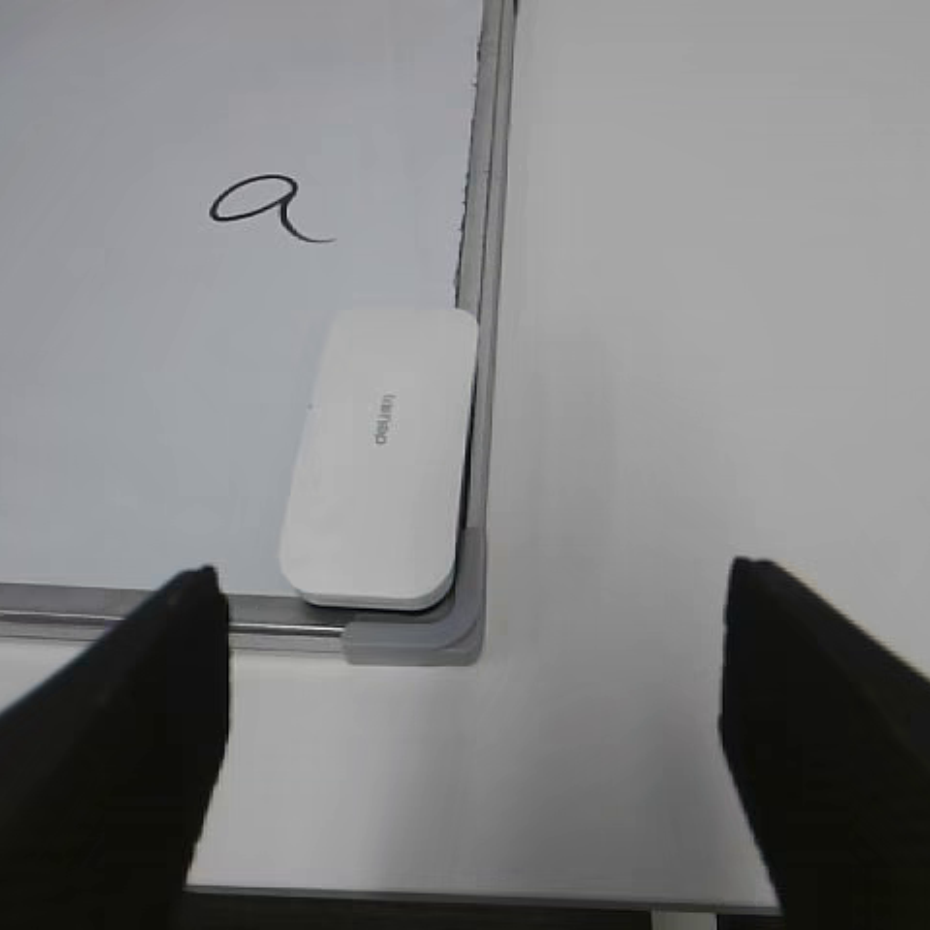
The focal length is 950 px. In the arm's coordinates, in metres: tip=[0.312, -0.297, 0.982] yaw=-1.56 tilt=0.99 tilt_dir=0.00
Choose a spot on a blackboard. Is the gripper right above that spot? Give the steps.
Blackboard: at (90, 386)
Going straight down, the gripper lands at: (461, 871)
Gap right in the image ≈ -0.156 m
Gap up in the image ≈ 0.194 m
Image right, in the arm's axes = (cos(yaw), sin(yaw)) = (cos(-1.56), sin(-1.56)) = (0.011, -1.000)
Image up, in the arm's axes = (-sin(yaw), cos(yaw)) = (1.000, 0.011)
Move = gap right × image right + gap up × image up = -0.156 × (0.011, -1.000) + 0.194 × (1.000, 0.011) = (0.192, 0.158) m
Target = tip + move = (0.312, -0.297) + (0.192, 0.158) = (0.504, -0.139) m
Length of the move = √(0.192² + 0.158²) = 0.249 m
Lined up (within 0.02 m)? 0.249 ≥ 0.02, so no
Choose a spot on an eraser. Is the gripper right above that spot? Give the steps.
Eraser: at (380, 460)
Going straight down, the gripper lands at: (461, 871)
Gap right in the image ≈ -0.029 m
Gap up in the image ≈ 0.133 m
Image right, in the arm's axes = (cos(yaw), sin(yaw)) = (cos(-1.56), sin(-1.56)) = (0.011, -1.000)
Image up, in the arm's axes = (-sin(yaw), cos(yaw)) = (1.000, 0.011)
Move = gap right × image right + gap up × image up = -0.029 × (0.011, -1.000) + 0.133 × (1.000, 0.011) = (0.133, 0.030) m
Target = tip + move = (0.312, -0.297) + (0.133, 0.030) = (0.445, -0.267) m
Length of the move = √(0.133² + 0.030²) = 0.136 m
Lined up (within 0.02 m)? 0.136 ≥ 0.02, so no
